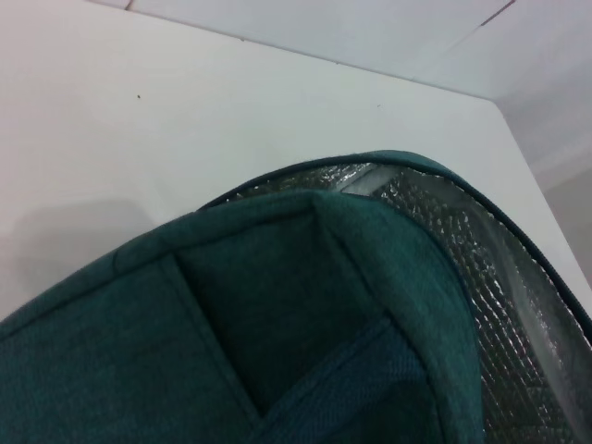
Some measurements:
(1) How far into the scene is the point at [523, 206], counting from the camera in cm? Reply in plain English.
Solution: Relative to the camera, the point at [523, 206] sits at a depth of 79.1 cm.
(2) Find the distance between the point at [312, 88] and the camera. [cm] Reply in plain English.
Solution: Relative to the camera, the point at [312, 88] sits at a depth of 56.7 cm.
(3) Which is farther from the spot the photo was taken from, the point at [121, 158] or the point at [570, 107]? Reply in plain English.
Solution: Seen from the camera, of the point at [121, 158] and the point at [570, 107] the further one is the point at [570, 107].
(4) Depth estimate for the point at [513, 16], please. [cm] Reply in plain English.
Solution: The photo places the point at [513, 16] at a depth of 63.6 cm.
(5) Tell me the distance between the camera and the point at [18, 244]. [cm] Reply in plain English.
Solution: In camera coordinates, the point at [18, 244] has a depth of 30.9 cm.
